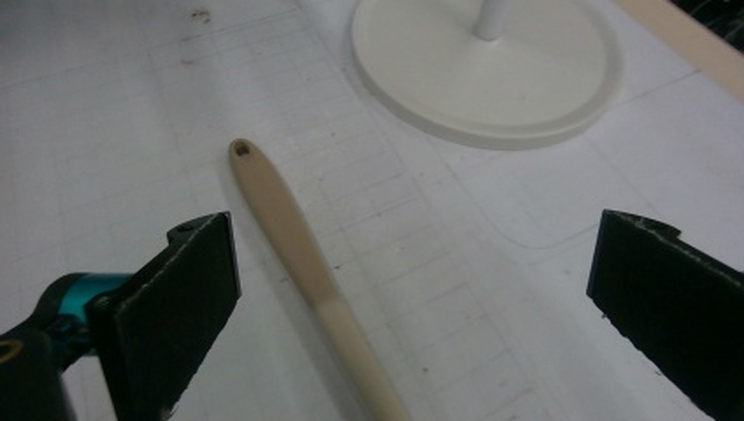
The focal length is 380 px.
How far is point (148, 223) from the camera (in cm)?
21.7
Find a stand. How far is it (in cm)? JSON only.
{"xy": [486, 60], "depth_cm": 28.0}
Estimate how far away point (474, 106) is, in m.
0.257
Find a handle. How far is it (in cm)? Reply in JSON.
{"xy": [299, 237], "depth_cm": 20.0}
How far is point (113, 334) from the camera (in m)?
0.054
